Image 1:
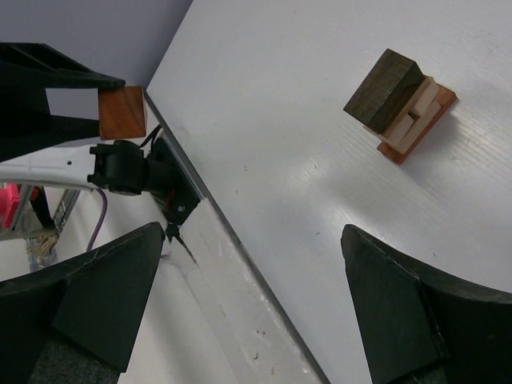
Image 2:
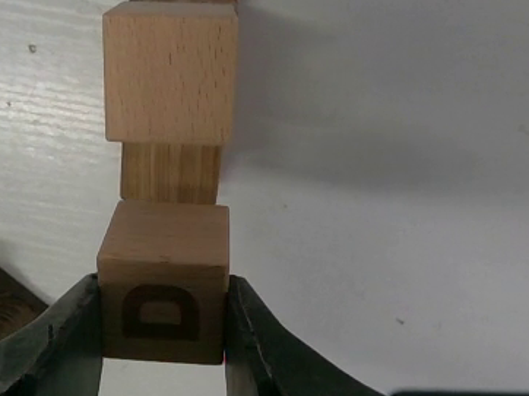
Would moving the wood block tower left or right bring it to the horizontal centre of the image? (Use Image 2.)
right
